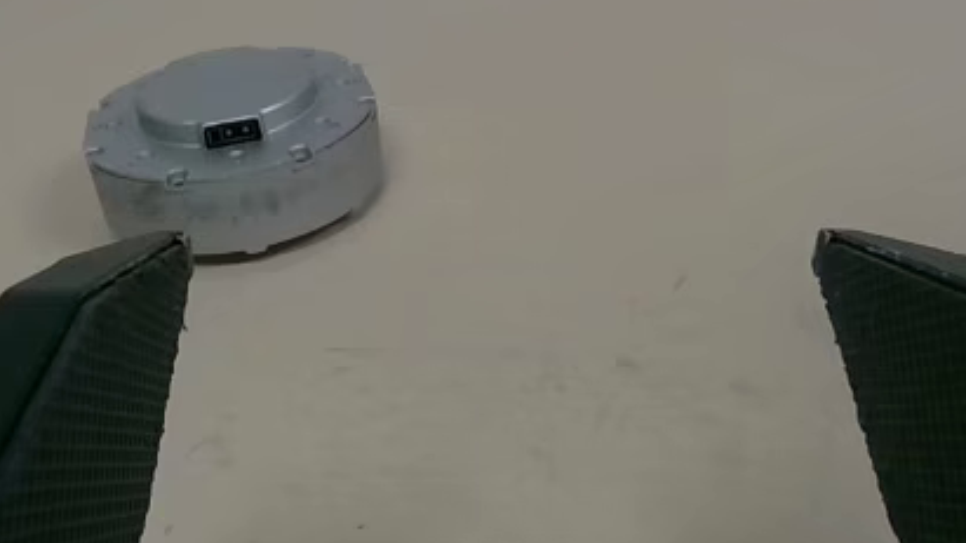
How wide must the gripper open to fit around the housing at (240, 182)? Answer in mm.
My estimate is 78 millimetres.
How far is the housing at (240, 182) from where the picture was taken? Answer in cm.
Looks like 23.6 centimetres.
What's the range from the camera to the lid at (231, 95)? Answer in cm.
That's 25.4 centimetres.
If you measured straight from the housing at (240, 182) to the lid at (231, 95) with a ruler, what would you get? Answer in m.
It comes to 0.030 metres.
